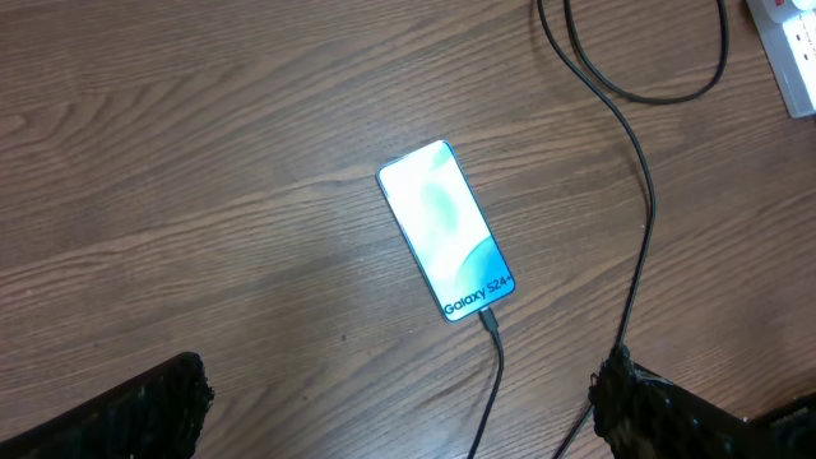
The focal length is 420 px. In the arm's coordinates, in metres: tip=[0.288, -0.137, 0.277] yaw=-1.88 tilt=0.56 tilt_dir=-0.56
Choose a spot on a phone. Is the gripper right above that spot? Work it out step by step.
Phone: at (423, 182)
Where the gripper would land: (358, 294)
Offset right in the image ≈ 0.058 m
Offset up in the image ≈ 0.102 m
Image right, in the arm's axes = (cos(yaw), sin(yaw)) = (cos(-1.88), sin(-1.88)) = (-0.304, -0.953)
Image up, in the arm's axes = (-sin(yaw), cos(yaw)) = (0.953, -0.304)
Move = offset right × image right + offset up × image up = 0.058 × (-0.304, -0.953) + 0.102 × (0.953, -0.304) = (0.080, -0.086) m
Goal = tip + move = (0.288, -0.137) + (0.080, -0.086) = (0.368, -0.223) m
Distance to move = √(0.080² + (-0.086)²) = 0.117 m
Lined up (within 0.02 m)? 0.117 ≥ 0.02, so no
